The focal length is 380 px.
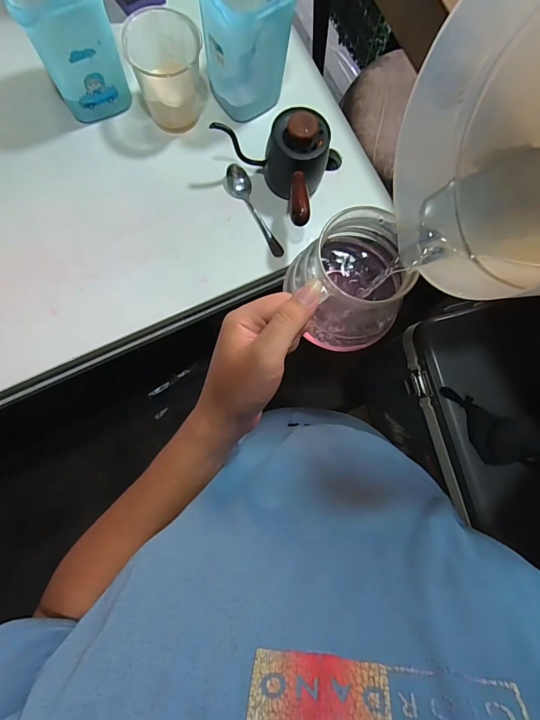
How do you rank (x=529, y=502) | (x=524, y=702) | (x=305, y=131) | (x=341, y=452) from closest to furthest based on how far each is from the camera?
(x=524, y=702) < (x=341, y=452) < (x=305, y=131) < (x=529, y=502)

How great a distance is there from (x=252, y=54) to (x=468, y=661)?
605 mm

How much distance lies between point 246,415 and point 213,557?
96 millimetres

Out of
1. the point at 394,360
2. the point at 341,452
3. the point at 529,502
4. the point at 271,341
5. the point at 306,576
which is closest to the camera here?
the point at 306,576

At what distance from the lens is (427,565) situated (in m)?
0.21

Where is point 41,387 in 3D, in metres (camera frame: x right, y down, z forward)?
(-0.298, 0.036, 0.493)

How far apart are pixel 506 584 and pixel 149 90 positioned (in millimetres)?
587

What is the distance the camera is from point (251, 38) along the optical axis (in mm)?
461

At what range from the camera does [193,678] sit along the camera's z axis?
5.95 inches

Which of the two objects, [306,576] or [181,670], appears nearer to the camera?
[181,670]

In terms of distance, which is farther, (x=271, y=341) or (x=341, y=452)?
(x=341, y=452)

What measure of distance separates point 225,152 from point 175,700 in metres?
0.56

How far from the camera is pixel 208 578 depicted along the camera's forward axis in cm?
19.4

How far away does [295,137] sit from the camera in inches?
17.25

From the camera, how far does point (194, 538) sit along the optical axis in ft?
0.74

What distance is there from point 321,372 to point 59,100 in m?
1.09

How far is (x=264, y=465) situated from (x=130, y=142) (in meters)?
0.48

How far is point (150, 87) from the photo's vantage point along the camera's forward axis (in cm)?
45.9

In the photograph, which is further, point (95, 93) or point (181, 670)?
point (95, 93)

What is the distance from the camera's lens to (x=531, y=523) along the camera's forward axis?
580 millimetres

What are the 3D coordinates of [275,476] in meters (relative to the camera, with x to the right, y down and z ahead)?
(0.004, 0.090, 0.293)

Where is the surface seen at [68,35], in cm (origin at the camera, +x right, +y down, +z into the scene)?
(-21.7, -35.0, 40.8)

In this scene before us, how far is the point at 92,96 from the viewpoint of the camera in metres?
0.48
